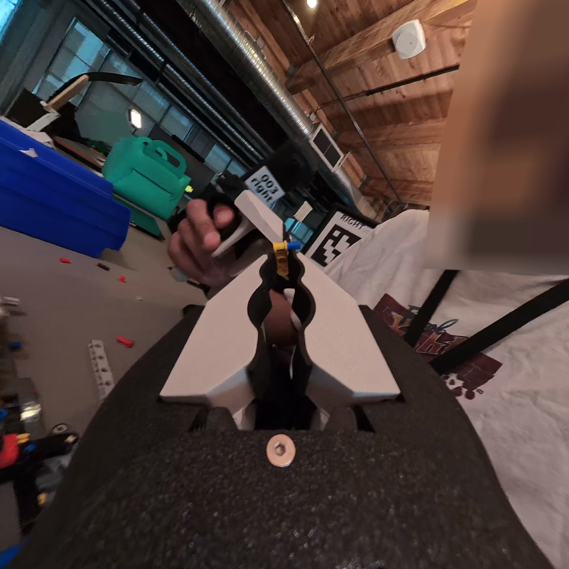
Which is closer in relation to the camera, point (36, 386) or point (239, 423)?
point (36, 386)

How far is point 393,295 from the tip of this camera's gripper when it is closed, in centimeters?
24.6

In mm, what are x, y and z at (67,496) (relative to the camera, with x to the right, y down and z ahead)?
(-42, 41, 47)

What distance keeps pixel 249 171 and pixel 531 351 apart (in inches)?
13.00

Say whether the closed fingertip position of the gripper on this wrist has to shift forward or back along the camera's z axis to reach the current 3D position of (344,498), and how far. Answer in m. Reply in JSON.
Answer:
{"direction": "back", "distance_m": 0.109}

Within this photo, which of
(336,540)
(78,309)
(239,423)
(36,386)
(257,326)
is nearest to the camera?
(336,540)

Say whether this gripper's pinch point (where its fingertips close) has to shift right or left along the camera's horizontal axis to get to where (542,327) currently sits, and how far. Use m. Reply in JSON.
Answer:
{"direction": "right", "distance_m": 0.242}

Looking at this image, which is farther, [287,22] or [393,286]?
[287,22]

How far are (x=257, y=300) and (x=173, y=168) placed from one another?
1.328 m

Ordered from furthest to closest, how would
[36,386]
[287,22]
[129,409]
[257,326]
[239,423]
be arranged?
[287,22]
[239,423]
[36,386]
[257,326]
[129,409]

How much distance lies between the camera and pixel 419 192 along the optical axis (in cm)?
426.3

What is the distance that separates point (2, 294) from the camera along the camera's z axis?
8.67 inches

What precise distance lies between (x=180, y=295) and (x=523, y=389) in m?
0.499

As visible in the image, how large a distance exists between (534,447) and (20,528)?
0.326m

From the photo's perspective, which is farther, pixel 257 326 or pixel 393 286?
pixel 393 286

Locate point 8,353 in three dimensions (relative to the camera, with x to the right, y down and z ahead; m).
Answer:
(-0.194, 0.049, 0.168)

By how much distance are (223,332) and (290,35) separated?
4606 millimetres

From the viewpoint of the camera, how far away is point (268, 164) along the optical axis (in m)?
0.262

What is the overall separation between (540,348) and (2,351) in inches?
17.02

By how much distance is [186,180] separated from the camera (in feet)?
4.047

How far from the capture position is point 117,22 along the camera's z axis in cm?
412.8

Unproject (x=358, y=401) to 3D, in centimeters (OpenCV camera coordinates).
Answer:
(2.0, 3.1, 6.3)

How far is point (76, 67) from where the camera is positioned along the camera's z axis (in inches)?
188.78

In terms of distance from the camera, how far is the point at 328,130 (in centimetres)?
447.4

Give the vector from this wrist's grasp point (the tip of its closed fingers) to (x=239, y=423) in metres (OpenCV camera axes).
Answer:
(-0.041, 0.143, 0.067)

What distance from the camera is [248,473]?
4.6cm

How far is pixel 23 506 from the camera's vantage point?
112 millimetres
